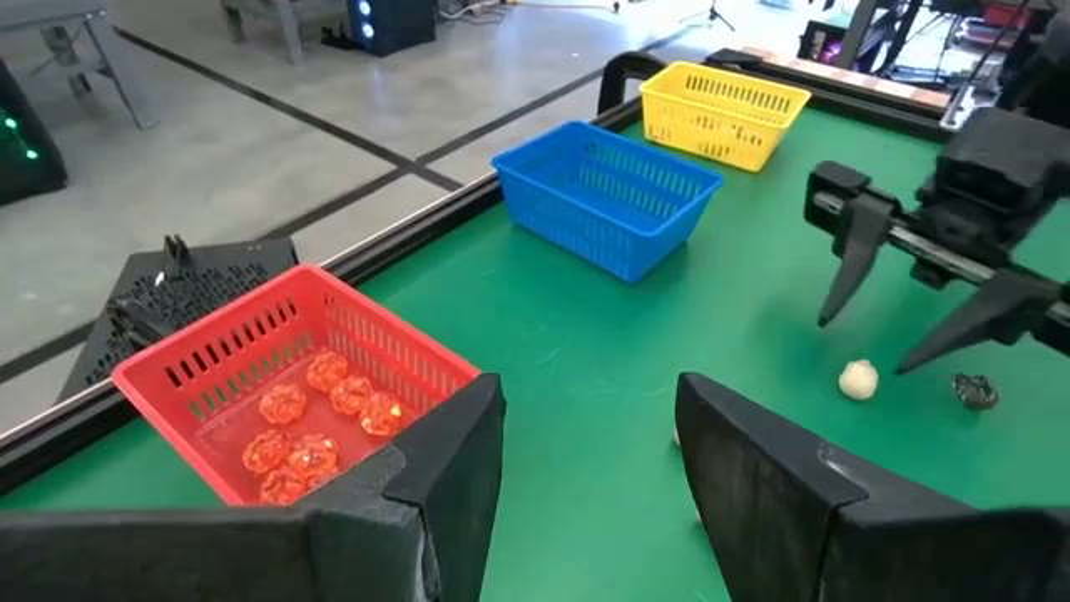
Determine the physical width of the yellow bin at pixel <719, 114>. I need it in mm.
About 144 millimetres.
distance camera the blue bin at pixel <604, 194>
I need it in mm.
About 507 millimetres.
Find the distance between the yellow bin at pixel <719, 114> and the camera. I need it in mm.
About 534 millimetres.
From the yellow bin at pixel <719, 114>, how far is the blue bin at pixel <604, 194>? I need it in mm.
About 148 millimetres.
